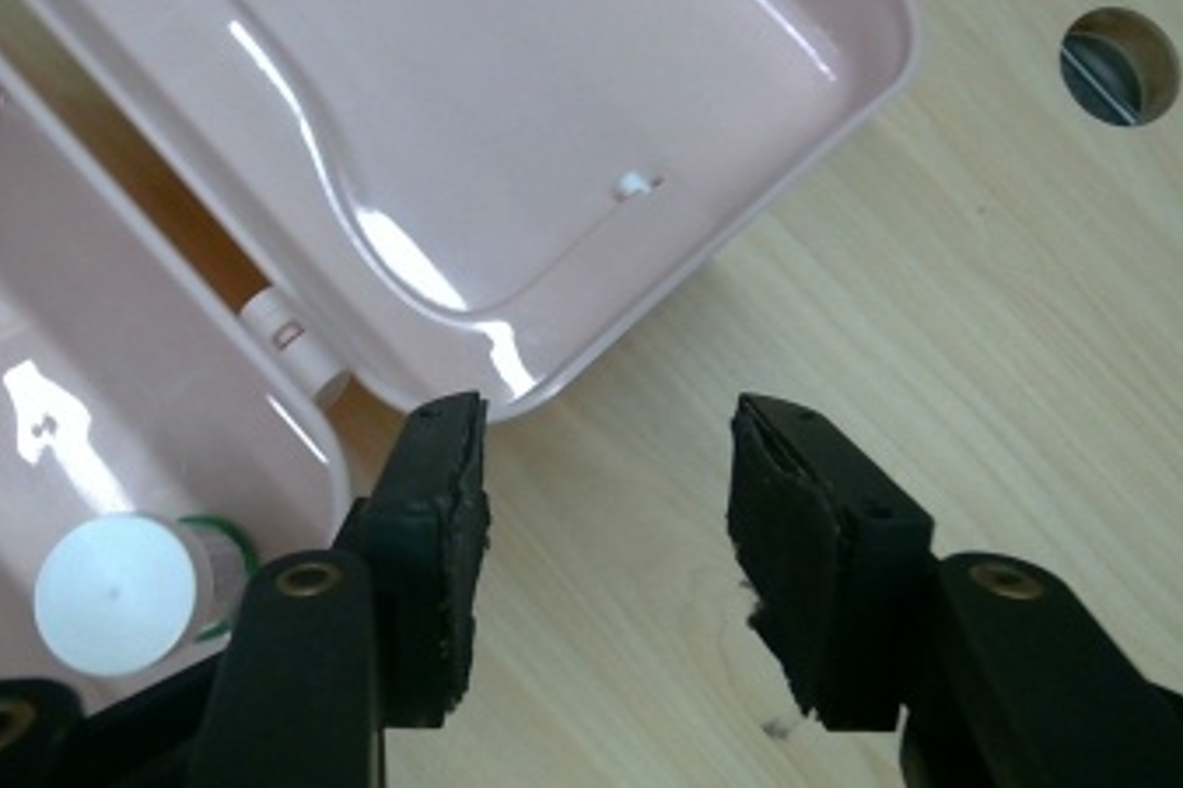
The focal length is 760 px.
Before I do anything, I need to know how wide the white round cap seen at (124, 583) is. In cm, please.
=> 4
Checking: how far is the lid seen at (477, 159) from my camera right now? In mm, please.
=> 174
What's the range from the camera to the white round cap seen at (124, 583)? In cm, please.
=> 19
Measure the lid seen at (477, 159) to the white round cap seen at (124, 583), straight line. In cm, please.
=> 14
